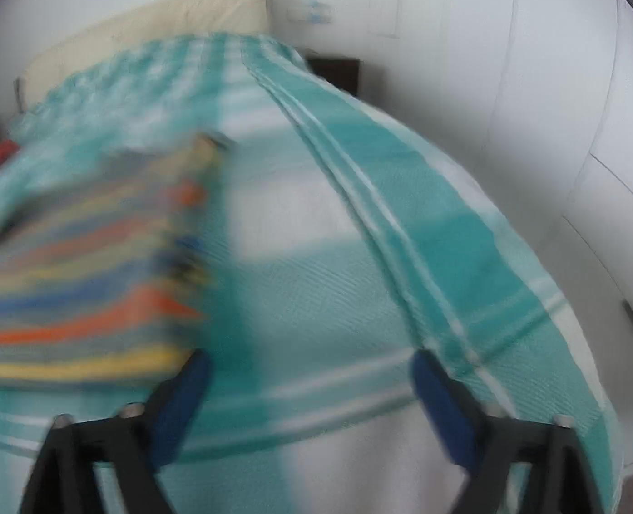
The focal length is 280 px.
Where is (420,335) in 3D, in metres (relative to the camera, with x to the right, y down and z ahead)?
(0.053, 0.039, 0.131)

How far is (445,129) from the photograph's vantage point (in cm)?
99.2

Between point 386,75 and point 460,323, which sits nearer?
point 460,323

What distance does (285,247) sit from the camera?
16.3cm

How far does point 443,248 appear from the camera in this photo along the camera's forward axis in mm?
165

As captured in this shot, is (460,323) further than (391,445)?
Yes

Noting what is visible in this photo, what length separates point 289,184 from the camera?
200 millimetres

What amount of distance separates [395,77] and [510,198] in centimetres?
92.2

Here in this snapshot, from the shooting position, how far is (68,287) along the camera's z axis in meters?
0.137

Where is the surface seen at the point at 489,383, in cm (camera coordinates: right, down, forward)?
(9.0, 6.3, 11.3)

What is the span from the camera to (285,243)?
0.165 meters

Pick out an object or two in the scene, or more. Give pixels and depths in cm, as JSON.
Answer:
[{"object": "garment", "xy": [77, 291], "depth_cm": 13.5}, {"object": "bedspread", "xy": [327, 291], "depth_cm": 14.5}]

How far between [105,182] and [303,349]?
261 mm

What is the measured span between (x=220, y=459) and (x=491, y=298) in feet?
0.545

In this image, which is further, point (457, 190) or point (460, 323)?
point (457, 190)

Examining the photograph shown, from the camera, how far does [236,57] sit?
893 millimetres

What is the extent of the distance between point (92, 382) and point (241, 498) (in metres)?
0.094

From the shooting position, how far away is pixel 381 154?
0.231m
